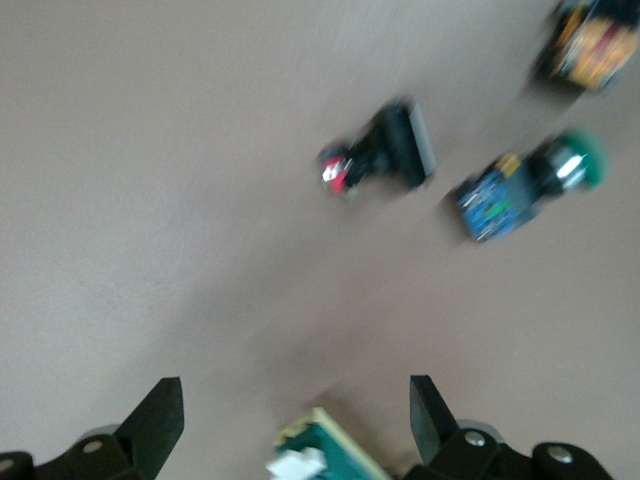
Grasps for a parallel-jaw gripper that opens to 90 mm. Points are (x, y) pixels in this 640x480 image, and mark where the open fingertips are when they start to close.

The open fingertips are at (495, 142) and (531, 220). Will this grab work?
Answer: Yes

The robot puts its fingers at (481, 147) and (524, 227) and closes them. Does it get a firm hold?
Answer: Yes

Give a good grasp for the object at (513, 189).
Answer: [[489, 138], [535, 224]]

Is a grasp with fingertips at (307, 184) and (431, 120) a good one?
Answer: Yes

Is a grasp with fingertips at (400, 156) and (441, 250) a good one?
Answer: No

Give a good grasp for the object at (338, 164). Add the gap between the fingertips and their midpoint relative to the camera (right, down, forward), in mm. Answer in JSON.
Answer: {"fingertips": [[359, 105], [402, 198]], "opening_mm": 64, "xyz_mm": [37, -54, 240]}

